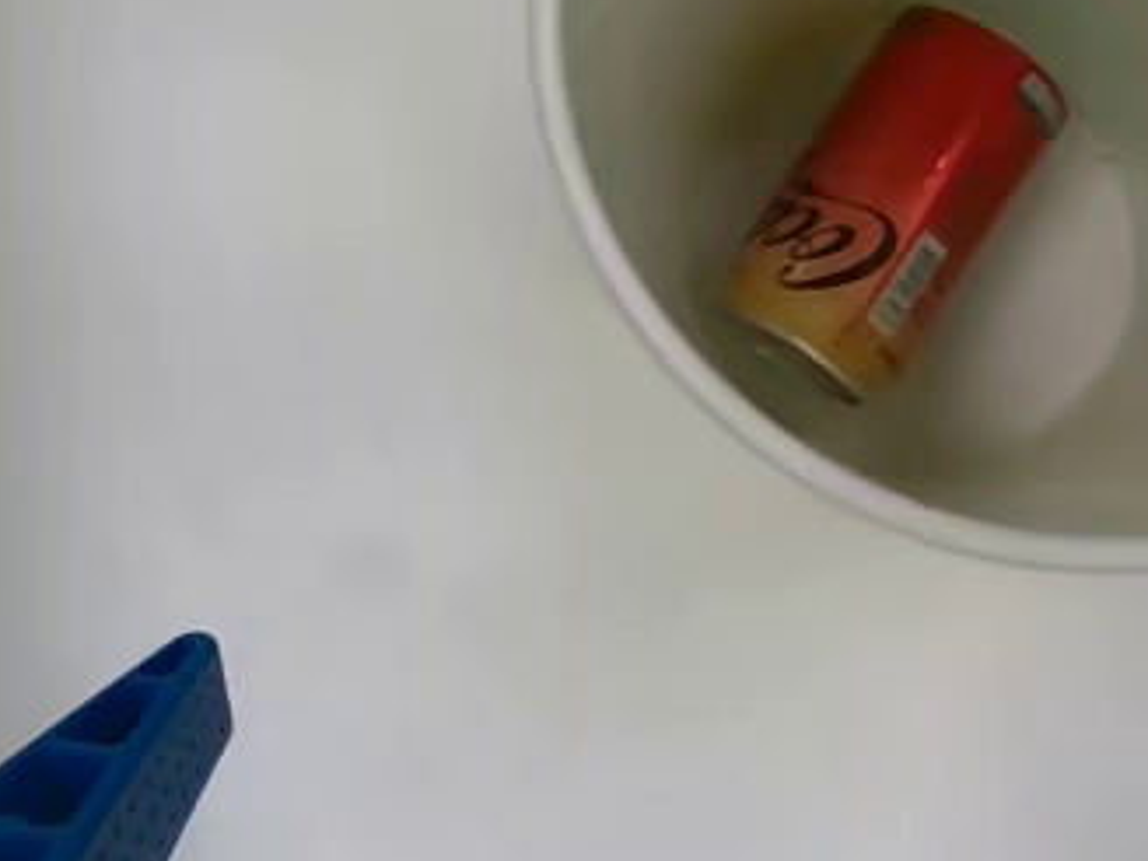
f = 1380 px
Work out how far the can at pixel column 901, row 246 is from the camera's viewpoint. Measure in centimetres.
42 cm.

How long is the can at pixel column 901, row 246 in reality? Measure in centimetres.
12 cm.

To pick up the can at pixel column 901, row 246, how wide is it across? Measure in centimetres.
6 cm.

